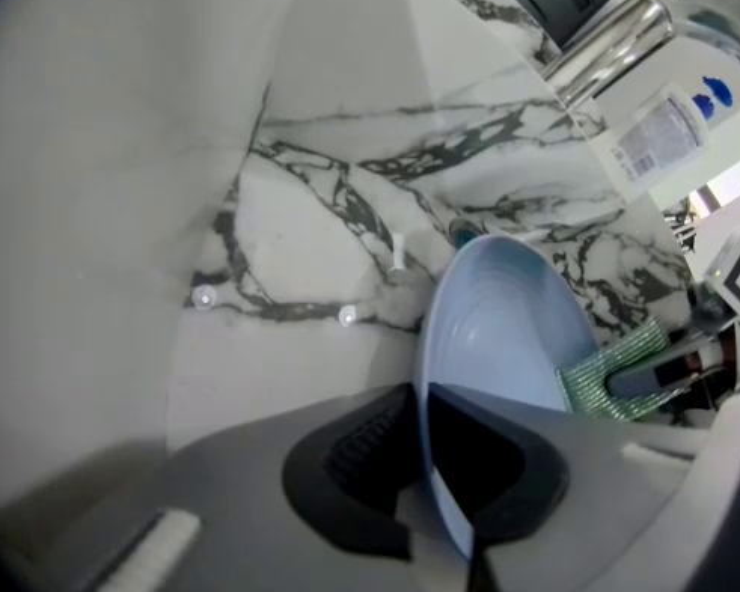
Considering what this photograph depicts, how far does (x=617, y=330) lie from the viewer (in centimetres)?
18.0

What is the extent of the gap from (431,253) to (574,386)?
0.630 ft

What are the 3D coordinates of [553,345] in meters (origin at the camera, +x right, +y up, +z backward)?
(0.175, -0.053, -0.174)

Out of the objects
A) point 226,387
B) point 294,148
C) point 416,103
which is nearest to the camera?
point 226,387

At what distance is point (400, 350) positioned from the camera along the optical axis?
0.12 metres

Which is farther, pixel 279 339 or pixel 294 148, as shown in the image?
pixel 294 148

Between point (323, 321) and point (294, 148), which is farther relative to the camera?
point (294, 148)

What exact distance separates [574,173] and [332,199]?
0.22m

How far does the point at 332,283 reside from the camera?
0.12 meters

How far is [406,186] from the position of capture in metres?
0.18

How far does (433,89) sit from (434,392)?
6.71 inches

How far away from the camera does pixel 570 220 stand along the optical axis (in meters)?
0.20

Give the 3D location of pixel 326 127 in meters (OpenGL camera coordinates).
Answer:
(-0.034, 0.114, -0.132)

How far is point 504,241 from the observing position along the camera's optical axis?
145mm

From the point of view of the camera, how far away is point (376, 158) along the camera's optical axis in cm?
15.6

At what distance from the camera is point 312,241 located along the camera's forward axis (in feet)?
0.42

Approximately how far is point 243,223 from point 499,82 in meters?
0.17

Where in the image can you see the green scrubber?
[587,387]
